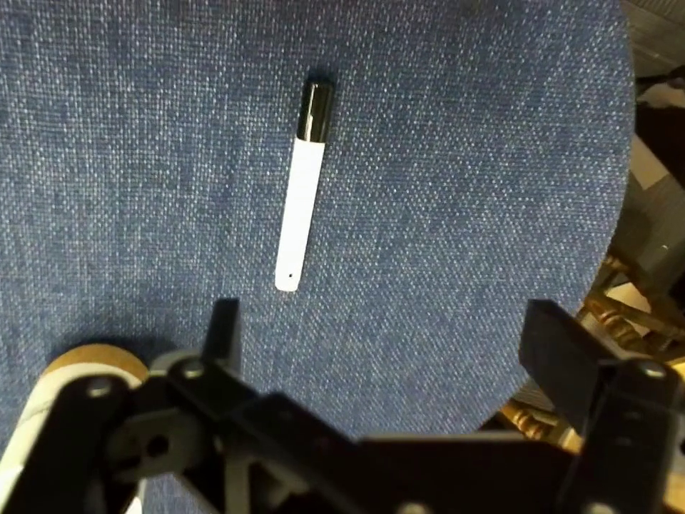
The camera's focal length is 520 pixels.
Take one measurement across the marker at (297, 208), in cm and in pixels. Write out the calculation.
Real span: about 14.2 cm
Opposite edges: (283, 290), (321, 80)
Span in pixels = sqrt((321 - 283)^2 + (290 - 80)^2) = 213 px
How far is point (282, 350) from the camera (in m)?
0.398
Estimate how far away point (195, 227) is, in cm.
34.1
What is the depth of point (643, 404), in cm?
9.7
